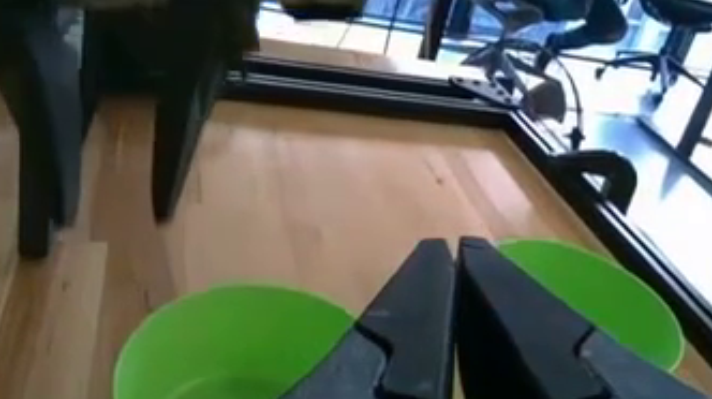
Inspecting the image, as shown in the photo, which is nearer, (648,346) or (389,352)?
(389,352)

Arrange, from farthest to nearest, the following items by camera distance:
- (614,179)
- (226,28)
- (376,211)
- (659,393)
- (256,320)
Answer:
(614,179) → (376,211) → (256,320) → (226,28) → (659,393)

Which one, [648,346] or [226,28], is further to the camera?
[648,346]

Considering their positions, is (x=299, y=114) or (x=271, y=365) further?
(x=299, y=114)

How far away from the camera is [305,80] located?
0.69 meters

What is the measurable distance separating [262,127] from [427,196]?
0.15 metres

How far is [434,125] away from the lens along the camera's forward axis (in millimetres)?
676

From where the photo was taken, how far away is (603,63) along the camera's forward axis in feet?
12.71

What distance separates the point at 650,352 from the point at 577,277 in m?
0.06

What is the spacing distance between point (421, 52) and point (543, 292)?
279.0 centimetres

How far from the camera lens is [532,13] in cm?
300.3

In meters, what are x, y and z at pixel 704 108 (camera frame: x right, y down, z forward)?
(1.671, -0.436, 3.209)

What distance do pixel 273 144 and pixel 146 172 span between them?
11.6 centimetres

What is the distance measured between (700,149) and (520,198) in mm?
3270

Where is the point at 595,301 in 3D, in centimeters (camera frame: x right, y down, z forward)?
(14.8, 6.2, 42.5)

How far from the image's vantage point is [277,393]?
338 millimetres

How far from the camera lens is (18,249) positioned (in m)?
0.39

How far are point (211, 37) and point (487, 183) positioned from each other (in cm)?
39.3

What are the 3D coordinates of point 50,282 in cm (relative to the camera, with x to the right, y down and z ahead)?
(-16.0, 4.3, 37.7)

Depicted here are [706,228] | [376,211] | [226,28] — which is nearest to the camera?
[226,28]

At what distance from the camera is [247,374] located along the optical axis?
1.115ft

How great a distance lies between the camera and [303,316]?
33.6 cm

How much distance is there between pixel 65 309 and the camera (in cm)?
36.1
